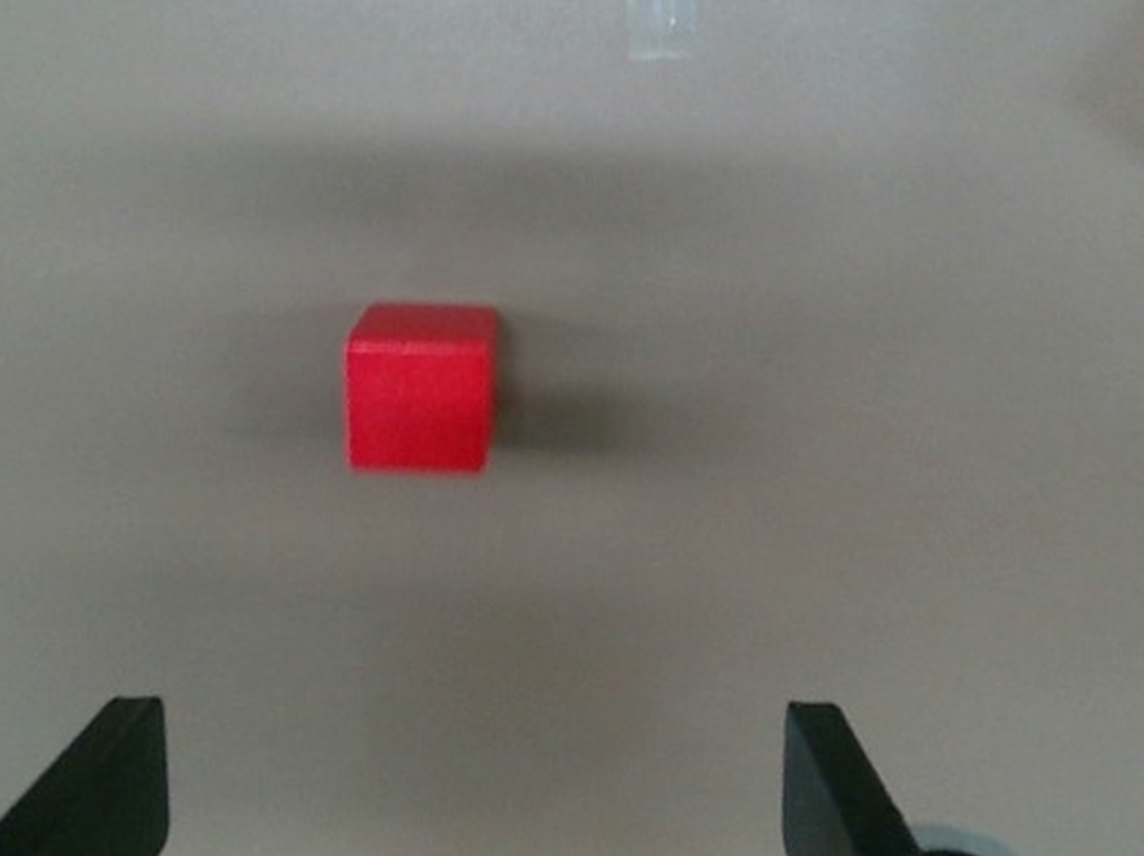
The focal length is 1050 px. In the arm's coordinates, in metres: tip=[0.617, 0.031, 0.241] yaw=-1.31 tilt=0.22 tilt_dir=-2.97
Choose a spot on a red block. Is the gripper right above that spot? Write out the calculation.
Red block: pixel (418, 358)
Spot straight below the gripper: (529, 292)
Error right in the picture: about -0.036 m
Error up in the picture: about -0.008 m
Picture right, in the arm's axes = (cos(yaw), sin(yaw)) = (cos(-1.31), sin(-1.31)) = (0.258, -0.966)
Picture up, in the arm's axes = (-sin(yaw), cos(yaw)) = (0.966, 0.258)
Move = error right * picture right + error up * picture up = -0.036 * (0.258, -0.966) + (-0.008) * (0.966, 0.258) = (-0.017, 0.033) m
Goal = tip + move = (0.617, 0.031) + (-0.017, 0.033) = (0.600, 0.064) m
Distance to move = sqrt((-0.017)^2 + 0.033^2) = 0.037 m
Lined up (within 0.02 m)? 0.037 >= 0.02, so no
